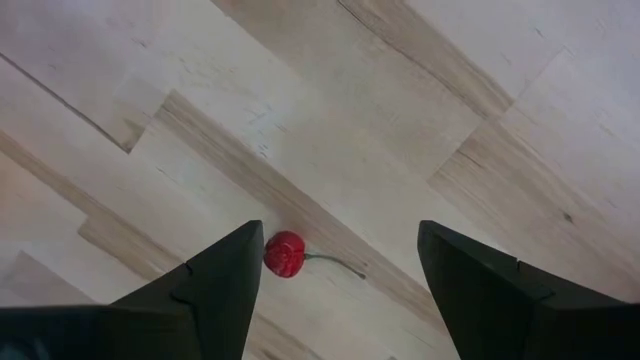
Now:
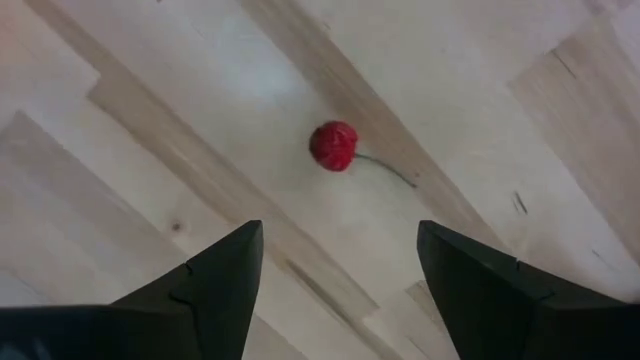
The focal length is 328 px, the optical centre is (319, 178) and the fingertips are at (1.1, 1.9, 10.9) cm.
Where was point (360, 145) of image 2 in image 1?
[309, 246]
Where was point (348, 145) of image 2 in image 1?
[294, 255]
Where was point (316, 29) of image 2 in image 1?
[255, 157]
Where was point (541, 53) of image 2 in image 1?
[449, 153]
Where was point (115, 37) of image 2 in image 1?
[97, 185]
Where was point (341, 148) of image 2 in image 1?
[289, 258]
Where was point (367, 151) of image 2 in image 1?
[316, 250]
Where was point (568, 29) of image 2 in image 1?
[466, 132]
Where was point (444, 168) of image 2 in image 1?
[386, 255]
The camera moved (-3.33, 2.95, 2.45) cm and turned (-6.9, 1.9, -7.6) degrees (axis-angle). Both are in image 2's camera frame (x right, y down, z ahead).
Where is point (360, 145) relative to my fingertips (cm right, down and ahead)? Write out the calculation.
Match in image 1: (309, 246)
Lens distortion: small
Without the rotation = (309, 246) rotated by (6.9, -1.9, 7.6) degrees = (292, 203)
Disparity in x = 292 − 360 = -68 px
Pixels from centre = 292 − 319 = -27 px
Depth = (focal length × move right − pixels from centre × move ahead) / disparity = (328 × (-3.33) − (-27) × 2.45) / (-68) = (-1092.24 − (-66.15)) / (-68) = -1026.09 / (-68) = 15.1 cm
Right of the camera = (x − centre x) × depth / focal length = (360 − 319) × 15.1 / 328 = 1.9 cm
Down from the camera = (y − centre y) × depth / focal length = (145 − 178) × 15.1 / 328 = -1.5 cm
From the fingertips = (right, down, depth) − fingertips = (1.9, -1.5, 15.1) − (1.1, 1.9, 10.9) = (0.8, -3.4, 4.2) cm
Is that point where the fingertips would close? no
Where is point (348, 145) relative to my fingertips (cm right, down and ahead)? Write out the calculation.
Match in image 1: (294, 255)
Lens distortion: small
Without the rotation = (294, 255) rotated by (6.9, -1.9, 7.6) degrees = (276, 210)
Disparity in x = 276 − 348 = -72 px
Pixels from centre = 276 − 319 = -43 px
Depth = (focal length × move right − pixels from centre × move ahead) / disparity = (328 × (-3.33) − (-43) × 2.45) / (-72) = (-1092.24 − (-105.35)) / (-72) = -986.89 / (-72) = 13.7 cm
Right of the camera = (x − centre x) × depth / focal length = (348 − 319) × 13.7 / 328 = 1.2 cm
Down from the camera = (y − centre y) × depth / focal length = (145 − 178) × 13.7 / 328 = -1.4 cm
From the fingertips = (right, down, depth) − fingertips = (1.2, -1.4, 13.7) − (1.1, 1.9, 10.9) = (0.1, -3.3, 2.8) cm
Is that point where the fingertips would close? no
